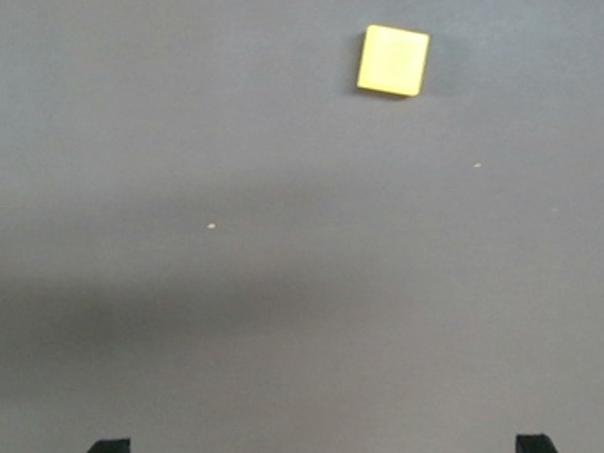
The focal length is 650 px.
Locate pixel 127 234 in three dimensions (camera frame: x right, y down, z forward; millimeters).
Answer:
(-157, 7, 611)

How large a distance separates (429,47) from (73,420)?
485 millimetres

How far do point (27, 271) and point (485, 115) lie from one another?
441mm

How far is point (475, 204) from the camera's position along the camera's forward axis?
0.578 metres

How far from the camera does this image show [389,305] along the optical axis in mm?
604

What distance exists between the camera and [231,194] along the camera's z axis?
59.5 cm

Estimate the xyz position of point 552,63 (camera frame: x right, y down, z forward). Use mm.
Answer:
(220, -143, 547)

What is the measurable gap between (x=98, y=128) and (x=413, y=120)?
27.8 cm

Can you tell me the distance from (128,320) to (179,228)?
10.2cm

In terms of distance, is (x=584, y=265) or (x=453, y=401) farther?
(x=453, y=401)

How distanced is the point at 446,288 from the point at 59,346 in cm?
36.7

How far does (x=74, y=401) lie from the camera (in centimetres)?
64.9

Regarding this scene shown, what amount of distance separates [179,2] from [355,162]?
0.205 metres

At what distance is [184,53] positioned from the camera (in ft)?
1.883

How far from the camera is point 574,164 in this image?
22.14 inches

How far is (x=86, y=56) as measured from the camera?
1.909 feet

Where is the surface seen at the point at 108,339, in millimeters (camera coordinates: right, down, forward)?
(-180, 105, 633)

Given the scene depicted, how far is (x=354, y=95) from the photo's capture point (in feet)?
1.867

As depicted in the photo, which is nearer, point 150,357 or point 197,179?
point 197,179

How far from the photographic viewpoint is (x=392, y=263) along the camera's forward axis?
0.595 m

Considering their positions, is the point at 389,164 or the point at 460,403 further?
the point at 460,403
